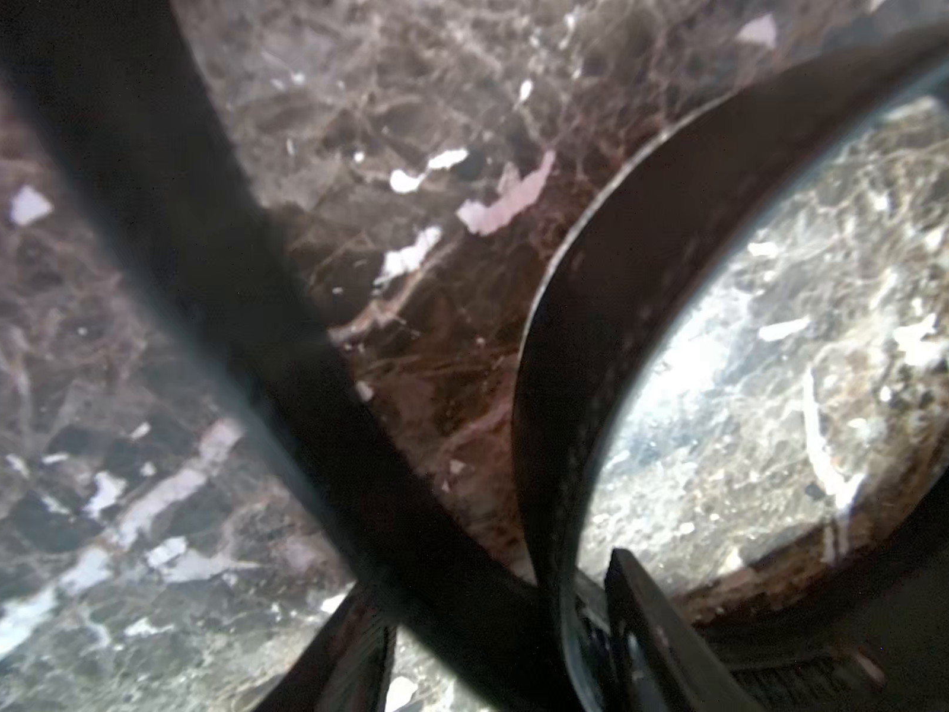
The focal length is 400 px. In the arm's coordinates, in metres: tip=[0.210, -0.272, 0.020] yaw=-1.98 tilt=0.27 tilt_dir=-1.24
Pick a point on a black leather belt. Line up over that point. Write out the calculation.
Black leather belt: pixel (96, 63)
Spot straight below the gripper: (496, 550)
Offset right in the picture ≈ -0.060 m
Offset up in the picture ≈ 0.097 m
Picture right, in the arm's axes = (cos(yaw), sin(yaw)) = (cos(-1.98), sin(-1.98)) = (-0.398, -0.917)
Picture up, in the arm's axes = (-sin(yaw), cos(yaw)) = (0.917, -0.398)
Move = offset right · picture right + offset up · picture up = -0.060 · (-0.398, -0.917) + 0.097 · (0.917, -0.398) = (0.113, 0.016) m
Target = tip + move = (0.210, -0.272) + (0.113, 0.016) = (0.323, -0.256) m
Length of the move = √(0.113² + 0.016²) = 0.114 m
Lined up to begin with (within 0.02 m)? 0.114 ≥ 0.02, so no
